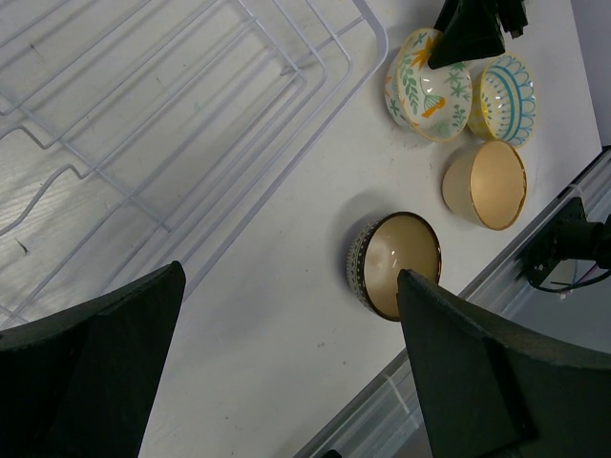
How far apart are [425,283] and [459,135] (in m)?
0.448

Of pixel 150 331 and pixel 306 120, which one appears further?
pixel 306 120

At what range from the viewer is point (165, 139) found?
31.7 cm

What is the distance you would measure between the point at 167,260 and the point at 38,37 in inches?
7.48

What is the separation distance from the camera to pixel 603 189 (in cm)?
73.1

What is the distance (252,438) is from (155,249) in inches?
8.25

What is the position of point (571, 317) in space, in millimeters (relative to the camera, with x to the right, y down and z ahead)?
(491, 158, 678)

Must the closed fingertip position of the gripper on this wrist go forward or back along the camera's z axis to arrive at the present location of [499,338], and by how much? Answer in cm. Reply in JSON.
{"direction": "back", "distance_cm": 6.9}

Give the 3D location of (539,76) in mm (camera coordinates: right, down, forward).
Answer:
(388, -255, 607)

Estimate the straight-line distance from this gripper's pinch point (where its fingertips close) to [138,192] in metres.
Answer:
0.212

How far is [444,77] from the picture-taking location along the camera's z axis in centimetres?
44.0

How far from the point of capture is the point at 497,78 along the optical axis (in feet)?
1.662

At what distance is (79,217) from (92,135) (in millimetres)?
65

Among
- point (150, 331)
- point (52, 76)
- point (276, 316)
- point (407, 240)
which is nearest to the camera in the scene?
point (150, 331)

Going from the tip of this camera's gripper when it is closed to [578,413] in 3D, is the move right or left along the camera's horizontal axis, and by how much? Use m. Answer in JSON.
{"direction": "right", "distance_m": 0.046}

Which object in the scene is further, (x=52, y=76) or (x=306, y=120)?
(x=306, y=120)

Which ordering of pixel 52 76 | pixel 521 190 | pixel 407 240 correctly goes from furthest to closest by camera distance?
pixel 521 190
pixel 407 240
pixel 52 76

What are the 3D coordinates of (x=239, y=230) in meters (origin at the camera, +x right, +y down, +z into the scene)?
(-0.060, -0.001, 0.348)

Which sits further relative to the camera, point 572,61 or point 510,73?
point 572,61

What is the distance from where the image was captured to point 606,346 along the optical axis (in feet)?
2.481

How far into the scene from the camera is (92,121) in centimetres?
28.9

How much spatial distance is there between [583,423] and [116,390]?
102 mm

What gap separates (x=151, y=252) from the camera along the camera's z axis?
12.34 inches

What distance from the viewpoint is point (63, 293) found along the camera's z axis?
0.926ft

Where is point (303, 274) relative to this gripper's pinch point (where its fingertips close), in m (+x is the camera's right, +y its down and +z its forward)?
(0.005, 0.027, 0.240)

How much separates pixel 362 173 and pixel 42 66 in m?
0.306

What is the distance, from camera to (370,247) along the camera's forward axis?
0.425 meters
